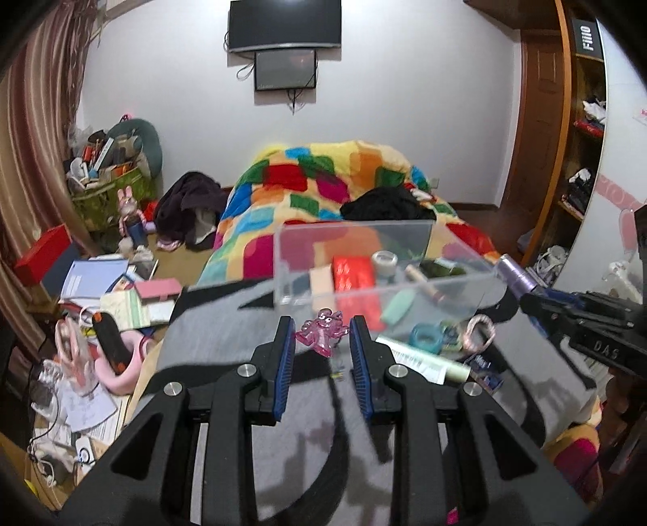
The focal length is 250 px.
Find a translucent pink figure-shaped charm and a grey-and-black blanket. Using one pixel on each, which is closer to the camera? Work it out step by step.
Translucent pink figure-shaped charm: at (322, 332), depth: about 12.9 cm
Grey-and-black blanket: at (227, 336), depth: about 25.4 cm
Comparison: 12.9 < 25.4
Closer to the camera: translucent pink figure-shaped charm
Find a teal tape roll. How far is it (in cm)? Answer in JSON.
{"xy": [426, 338], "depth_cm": 24.4}
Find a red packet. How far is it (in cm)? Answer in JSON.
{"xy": [352, 271], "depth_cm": 33.4}
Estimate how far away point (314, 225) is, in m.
0.35
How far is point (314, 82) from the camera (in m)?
1.31
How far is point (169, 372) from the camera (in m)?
0.20
